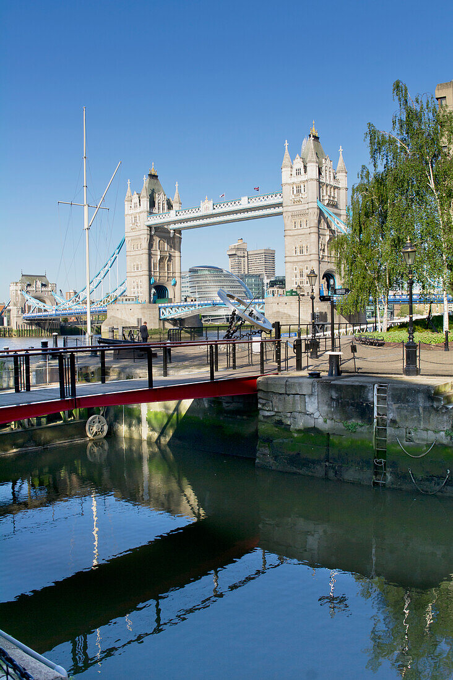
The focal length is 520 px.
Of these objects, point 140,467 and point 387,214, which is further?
point 387,214

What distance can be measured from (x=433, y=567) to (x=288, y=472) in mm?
5222

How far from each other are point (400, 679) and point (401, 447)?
6413 mm

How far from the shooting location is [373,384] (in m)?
12.8

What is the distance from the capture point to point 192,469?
15.4m

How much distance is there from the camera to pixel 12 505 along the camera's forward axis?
1274 cm

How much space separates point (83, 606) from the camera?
26.7ft

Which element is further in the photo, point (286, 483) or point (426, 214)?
point (426, 214)

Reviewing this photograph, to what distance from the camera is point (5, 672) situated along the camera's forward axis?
129 inches

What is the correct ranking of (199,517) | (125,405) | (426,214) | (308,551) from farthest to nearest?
(426,214) → (125,405) → (199,517) → (308,551)

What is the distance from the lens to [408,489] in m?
12.1

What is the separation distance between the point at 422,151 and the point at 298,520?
21.0m

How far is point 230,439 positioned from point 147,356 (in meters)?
6.09

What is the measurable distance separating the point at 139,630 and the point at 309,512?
16.7 ft

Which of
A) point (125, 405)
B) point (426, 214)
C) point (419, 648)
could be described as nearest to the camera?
point (419, 648)

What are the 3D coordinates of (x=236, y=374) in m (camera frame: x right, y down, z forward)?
(0.26, 0.95, 14.16)

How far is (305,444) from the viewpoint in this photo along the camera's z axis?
539 inches

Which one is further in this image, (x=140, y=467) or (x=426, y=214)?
(x=426, y=214)

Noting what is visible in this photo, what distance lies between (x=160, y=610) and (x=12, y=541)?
4.06m

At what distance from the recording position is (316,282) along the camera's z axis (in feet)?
199

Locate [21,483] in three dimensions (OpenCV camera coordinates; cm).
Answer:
(-571, 399, 1452)

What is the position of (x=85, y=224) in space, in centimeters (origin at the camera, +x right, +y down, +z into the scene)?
(-822, -673, 3044)

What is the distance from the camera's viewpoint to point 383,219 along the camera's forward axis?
1153 inches
